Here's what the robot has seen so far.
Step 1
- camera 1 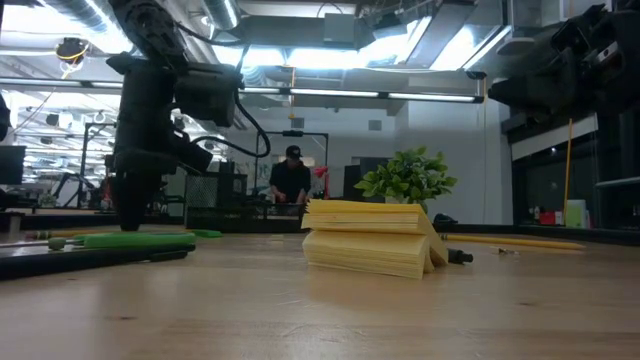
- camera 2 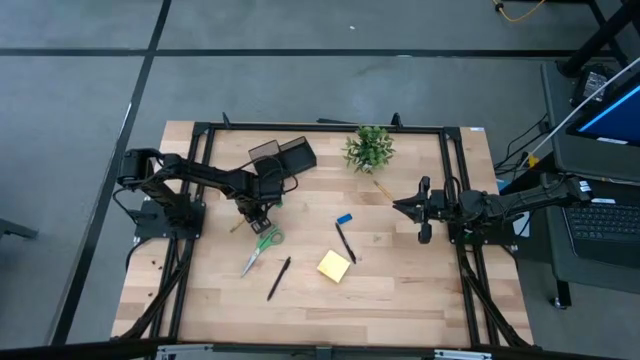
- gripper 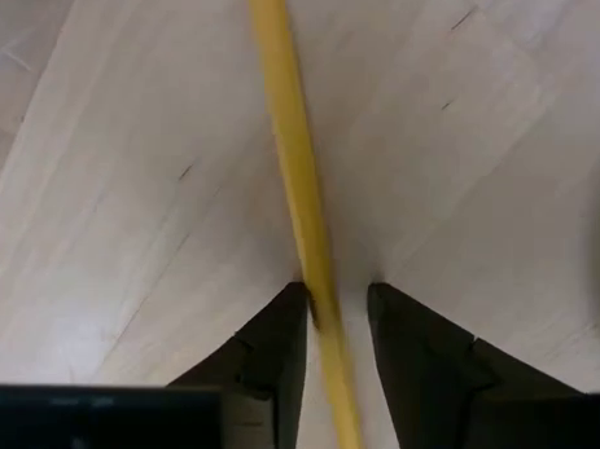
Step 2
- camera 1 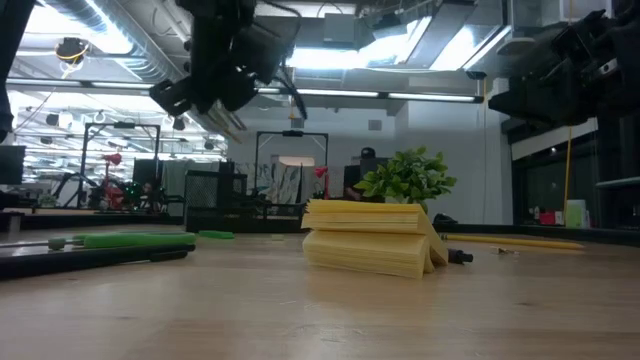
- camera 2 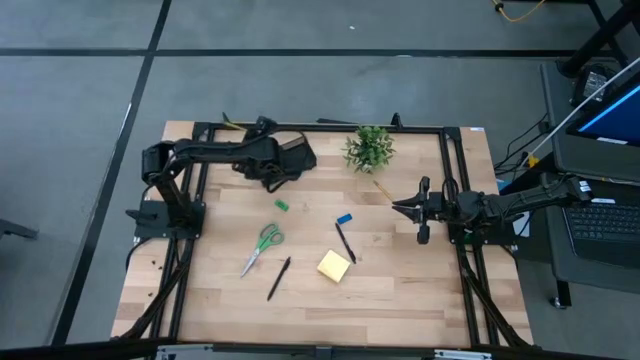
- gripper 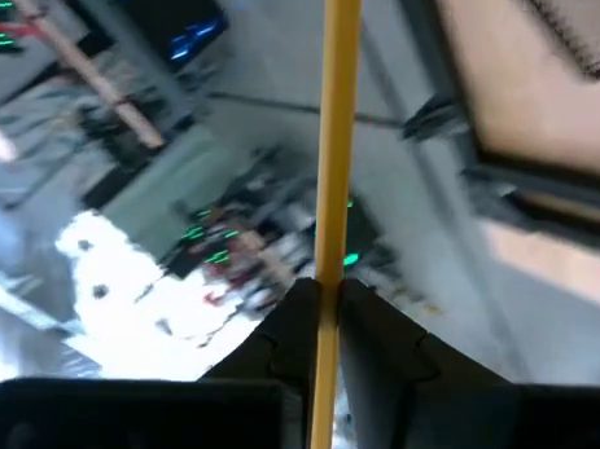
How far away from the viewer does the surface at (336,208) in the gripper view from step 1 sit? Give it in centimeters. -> 8.4 centimeters
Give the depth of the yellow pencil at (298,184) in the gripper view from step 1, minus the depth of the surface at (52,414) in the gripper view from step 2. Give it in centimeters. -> 4.6 centimeters
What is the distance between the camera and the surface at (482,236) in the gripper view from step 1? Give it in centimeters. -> 8.4 centimeters
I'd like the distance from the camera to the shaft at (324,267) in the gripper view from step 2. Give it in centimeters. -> 9.6 centimeters
